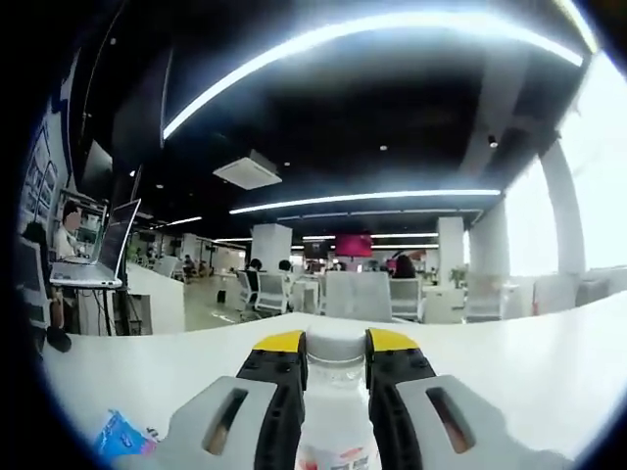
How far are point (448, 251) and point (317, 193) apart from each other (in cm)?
333.6

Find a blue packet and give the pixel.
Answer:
(122, 434)

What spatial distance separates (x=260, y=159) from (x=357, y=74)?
6.357 ft

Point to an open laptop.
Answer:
[98,259]

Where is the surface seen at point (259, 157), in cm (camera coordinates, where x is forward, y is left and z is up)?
(287.7, 113.9, 125.7)

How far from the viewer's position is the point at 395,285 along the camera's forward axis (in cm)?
248.0

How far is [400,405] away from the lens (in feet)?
0.16

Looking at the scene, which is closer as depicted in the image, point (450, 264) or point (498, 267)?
point (498, 267)

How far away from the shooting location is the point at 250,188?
3.68 metres

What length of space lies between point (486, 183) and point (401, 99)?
268.5 centimetres

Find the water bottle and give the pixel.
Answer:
[336, 392]

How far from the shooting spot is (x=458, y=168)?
2932mm

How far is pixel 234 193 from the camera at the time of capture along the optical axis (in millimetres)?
4101

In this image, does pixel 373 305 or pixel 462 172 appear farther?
pixel 462 172

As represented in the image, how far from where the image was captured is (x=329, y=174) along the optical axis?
137.65 inches

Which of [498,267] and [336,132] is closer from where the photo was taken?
[336,132]

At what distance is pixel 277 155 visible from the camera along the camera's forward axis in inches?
116.12

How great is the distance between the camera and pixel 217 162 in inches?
118.32

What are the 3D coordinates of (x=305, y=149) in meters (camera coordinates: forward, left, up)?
(2.822, 0.410, 1.309)

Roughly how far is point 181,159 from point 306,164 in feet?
7.55
